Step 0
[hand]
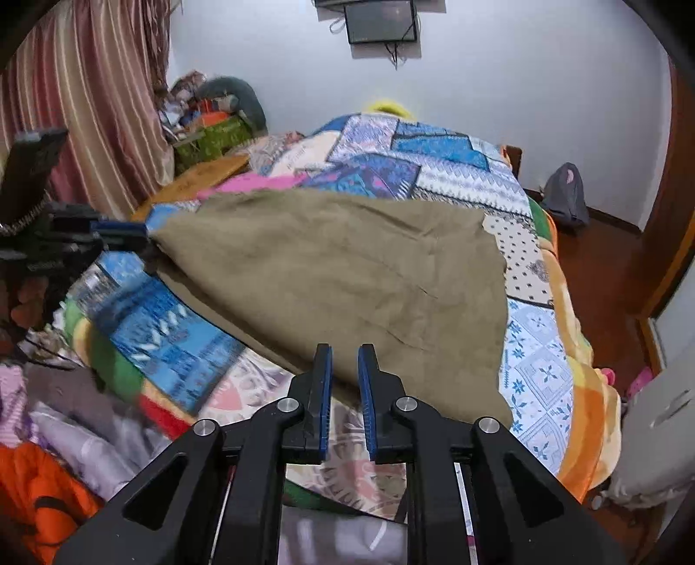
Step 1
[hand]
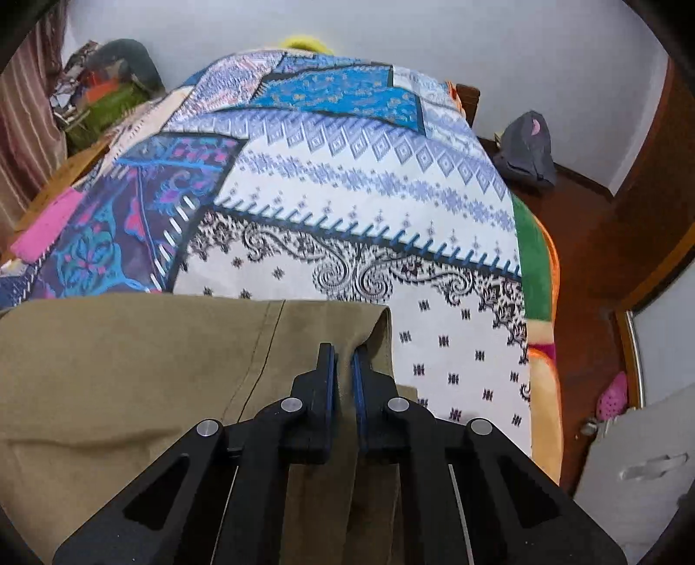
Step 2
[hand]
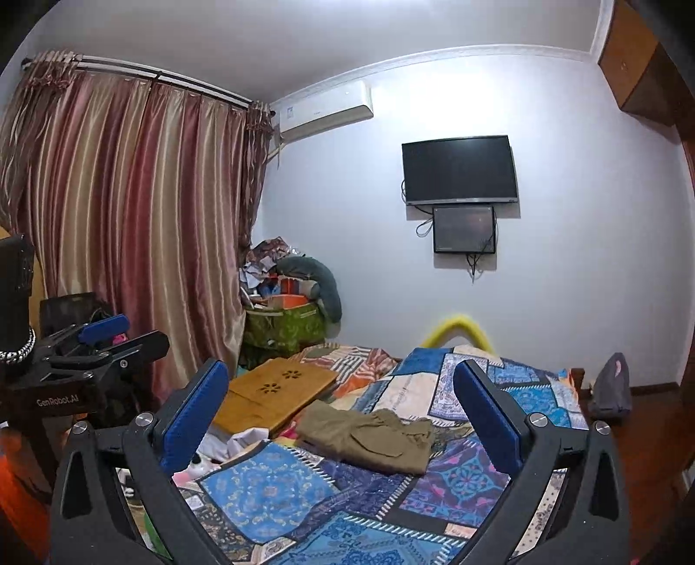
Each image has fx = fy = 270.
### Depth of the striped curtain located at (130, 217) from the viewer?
1.290 meters

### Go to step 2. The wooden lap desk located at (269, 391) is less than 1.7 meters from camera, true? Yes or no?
yes

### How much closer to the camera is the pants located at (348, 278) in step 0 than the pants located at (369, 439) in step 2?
0.300 meters

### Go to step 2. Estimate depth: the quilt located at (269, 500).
0.353 meters

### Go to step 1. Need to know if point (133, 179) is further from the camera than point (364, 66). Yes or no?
no

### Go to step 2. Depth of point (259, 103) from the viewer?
2.040 meters

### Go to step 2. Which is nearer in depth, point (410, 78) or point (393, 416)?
point (393, 416)

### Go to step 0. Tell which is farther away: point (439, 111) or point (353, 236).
point (439, 111)

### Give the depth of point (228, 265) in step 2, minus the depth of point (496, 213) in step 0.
1.522 meters

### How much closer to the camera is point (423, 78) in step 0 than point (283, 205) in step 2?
1.109 meters

